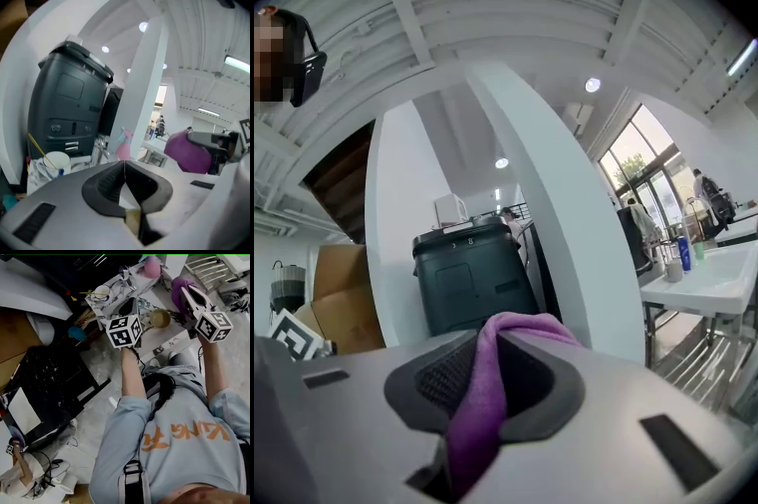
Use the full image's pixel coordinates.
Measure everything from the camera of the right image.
Operator: Pixel (x=593, y=306) is how far from the camera? Tell me briefly.
Robot: 0.381 meters.
Operator: Of the two, pixel (x=431, y=170) and pixel (x=619, y=292), which one is farther back? Tell me briefly.
Robot: It would be pixel (x=431, y=170).
Operator: distance pixel (x=619, y=292) and pixel (x=583, y=187)
Tell me briefly.
Robot: ~0.329 meters
Operator: Which is further off, pixel (x=395, y=301) or pixel (x=362, y=226)? Tell me briefly.
Robot: The farther one is pixel (x=362, y=226).
